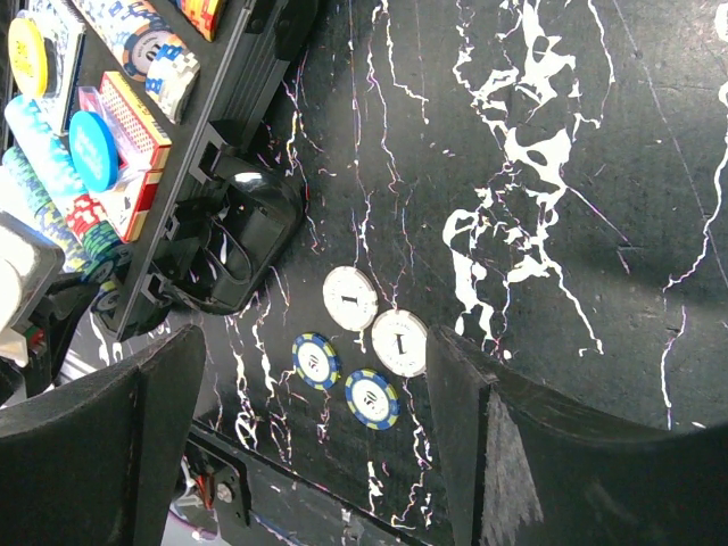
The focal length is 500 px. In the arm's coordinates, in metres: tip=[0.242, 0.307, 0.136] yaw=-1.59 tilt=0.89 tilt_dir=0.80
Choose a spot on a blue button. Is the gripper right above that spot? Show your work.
Blue button: at (90, 135)
Spot straight below the gripper: (487, 256)
Offset right in the image ≈ -0.220 m
Offset up in the image ≈ 0.053 m
Image right, in the arm's axes = (cos(yaw), sin(yaw)) = (cos(-1.59), sin(-1.59)) = (-0.019, -1.000)
Image up, in the arm's axes = (-sin(yaw), cos(yaw)) = (1.000, -0.019)
Move = offset right · image right + offset up · image up = -0.220 · (-0.019, -1.000) + 0.053 · (1.000, -0.019) = (0.057, 0.219) m
New position = tip + move = (0.242, 0.307) + (0.057, 0.219) = (0.299, 0.526) m
Distance to move = √(0.057² + 0.219²) = 0.226 m
Lined up (within 0.02 m)? 0.226 ≥ 0.02, so no
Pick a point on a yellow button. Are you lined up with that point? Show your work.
Yellow button: at (26, 44)
Spot straight below the gripper: (487, 256)
Offset right in the image ≈ -0.297 m
Offset up in the image ≈ 0.110 m
Image right, in the arm's axes = (cos(yaw), sin(yaw)) = (cos(-1.59), sin(-1.59)) = (-0.019, -1.000)
Image up, in the arm's axes = (-sin(yaw), cos(yaw)) = (1.000, -0.019)
Move = offset right · image right + offset up · image up = -0.297 · (-0.019, -1.000) + 0.110 · (1.000, -0.019) = (0.116, 0.295) m
New position = tip + move = (0.242, 0.307) + (0.116, 0.295) = (0.358, 0.602) m
Distance to move = √(0.116² + 0.295²) = 0.317 m
Lined up (within 0.02 m)? 0.317 ≥ 0.02, so no
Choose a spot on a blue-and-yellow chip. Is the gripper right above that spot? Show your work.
Blue-and-yellow chip: at (314, 355)
Spot straight below the gripper: (487, 256)
Offset right in the image ≈ -0.112 m
Offset up in the image ≈ -0.089 m
Image right, in the arm's axes = (cos(yaw), sin(yaw)) = (cos(-1.59), sin(-1.59)) = (-0.019, -1.000)
Image up, in the arm's axes = (-sin(yaw), cos(yaw)) = (1.000, -0.019)
Move = offset right · image right + offset up · image up = -0.112 · (-0.019, -1.000) + (-0.089) · (1.000, -0.019) = (-0.087, 0.114) m
New position = tip + move = (0.242, 0.307) + (-0.087, 0.114) = (0.155, 0.421) m
Distance to move = √((-0.087)² + 0.114²) = 0.143 m
Lined up (within 0.02 m)? 0.143 ≥ 0.02, so no
